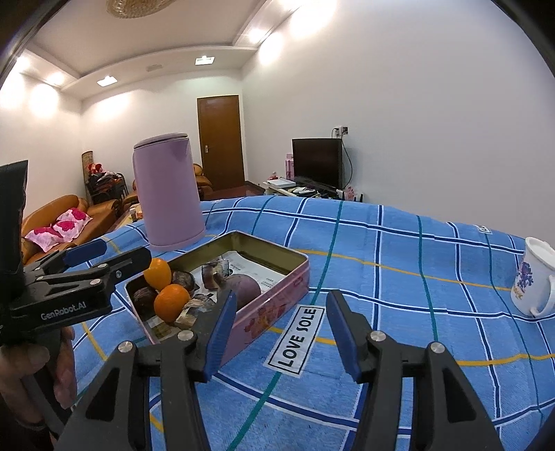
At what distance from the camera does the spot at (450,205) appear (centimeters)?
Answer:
97.1 cm.
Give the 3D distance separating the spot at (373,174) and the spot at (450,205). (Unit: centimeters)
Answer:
66.9 cm.
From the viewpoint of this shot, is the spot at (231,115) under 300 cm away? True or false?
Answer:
False.
